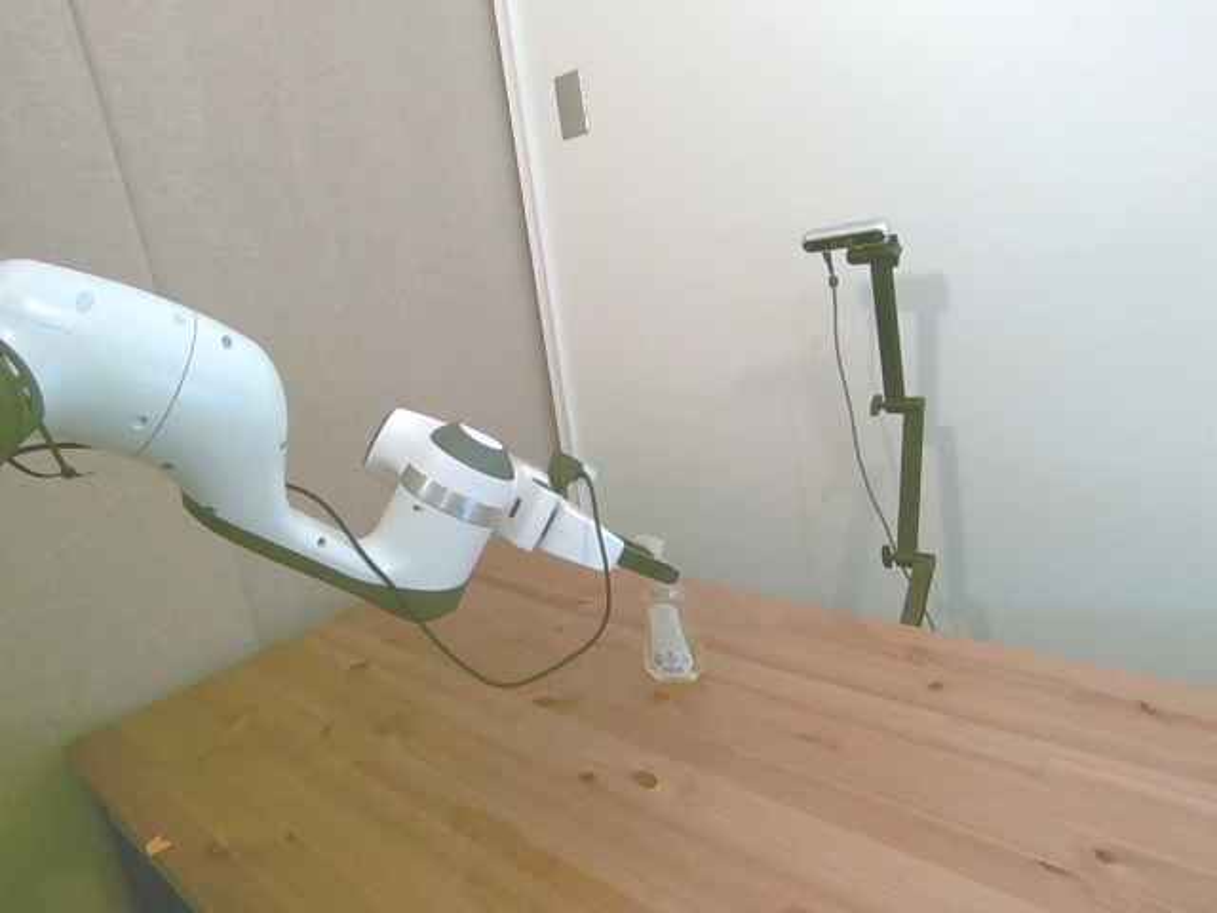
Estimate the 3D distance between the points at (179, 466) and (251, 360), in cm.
8.5
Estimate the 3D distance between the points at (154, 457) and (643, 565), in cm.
47.9
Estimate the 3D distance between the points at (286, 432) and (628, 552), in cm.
38.4
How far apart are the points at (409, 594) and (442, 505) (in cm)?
8.3
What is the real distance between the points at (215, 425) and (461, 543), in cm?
23.5
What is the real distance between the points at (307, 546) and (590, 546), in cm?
26.4
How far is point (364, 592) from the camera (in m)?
0.63
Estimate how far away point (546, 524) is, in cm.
73.6
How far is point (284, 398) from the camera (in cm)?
52.7
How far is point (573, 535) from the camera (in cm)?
72.7
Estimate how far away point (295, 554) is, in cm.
58.0
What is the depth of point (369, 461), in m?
0.72
